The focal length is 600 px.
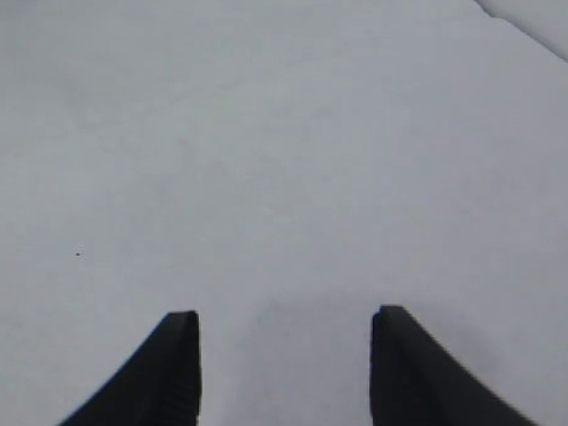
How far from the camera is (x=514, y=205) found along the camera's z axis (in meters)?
0.29

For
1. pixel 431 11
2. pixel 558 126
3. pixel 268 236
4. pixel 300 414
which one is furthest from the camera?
pixel 431 11

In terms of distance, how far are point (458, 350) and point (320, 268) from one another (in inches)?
2.51

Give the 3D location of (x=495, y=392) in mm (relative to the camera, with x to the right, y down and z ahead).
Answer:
(78, 66, 234)

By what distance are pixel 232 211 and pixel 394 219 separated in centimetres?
7.5

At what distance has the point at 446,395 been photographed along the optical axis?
3.47 inches

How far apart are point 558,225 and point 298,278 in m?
0.12

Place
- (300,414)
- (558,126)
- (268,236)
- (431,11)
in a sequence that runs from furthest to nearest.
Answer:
(431,11), (558,126), (268,236), (300,414)

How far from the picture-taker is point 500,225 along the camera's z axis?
0.934 ft

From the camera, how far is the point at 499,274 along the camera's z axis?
0.878 feet

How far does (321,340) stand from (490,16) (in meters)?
0.25

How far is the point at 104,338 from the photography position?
241mm

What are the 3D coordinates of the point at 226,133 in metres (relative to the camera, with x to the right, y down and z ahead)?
(-0.030, -0.041, 0.316)

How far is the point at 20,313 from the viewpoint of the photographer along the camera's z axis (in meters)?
0.25

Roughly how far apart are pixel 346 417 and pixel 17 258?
0.15m

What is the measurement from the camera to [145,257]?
10.45 inches

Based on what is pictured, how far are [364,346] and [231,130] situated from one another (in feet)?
0.44

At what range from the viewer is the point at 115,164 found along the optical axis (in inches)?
11.79

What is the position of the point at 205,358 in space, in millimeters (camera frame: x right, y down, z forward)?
(-30, 55, 238)

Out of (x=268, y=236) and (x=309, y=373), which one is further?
(x=268, y=236)

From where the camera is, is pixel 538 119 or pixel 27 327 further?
pixel 538 119

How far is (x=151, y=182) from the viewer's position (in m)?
0.29

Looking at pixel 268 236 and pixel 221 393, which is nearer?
pixel 221 393
